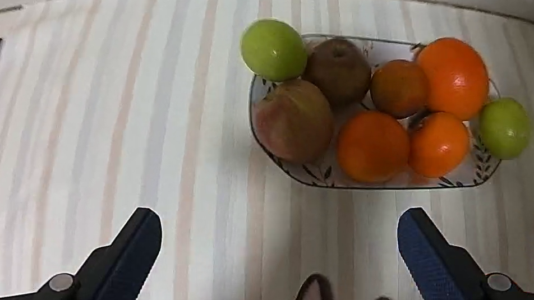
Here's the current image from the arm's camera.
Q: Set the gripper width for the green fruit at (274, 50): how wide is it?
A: 5.9 cm
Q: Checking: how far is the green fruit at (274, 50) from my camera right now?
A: 27.8 cm
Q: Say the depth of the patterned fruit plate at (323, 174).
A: 29.6 cm
